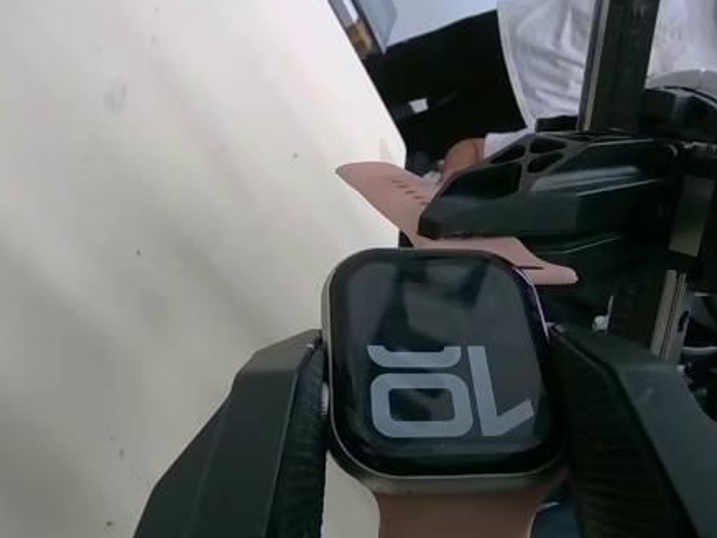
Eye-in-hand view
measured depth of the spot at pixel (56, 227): 0.19 metres.
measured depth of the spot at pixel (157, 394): 0.20 metres.
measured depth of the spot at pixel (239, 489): 0.06 metres.
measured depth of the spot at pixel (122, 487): 0.18 metres.
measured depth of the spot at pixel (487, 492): 0.09 metres.
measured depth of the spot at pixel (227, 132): 0.32 metres.
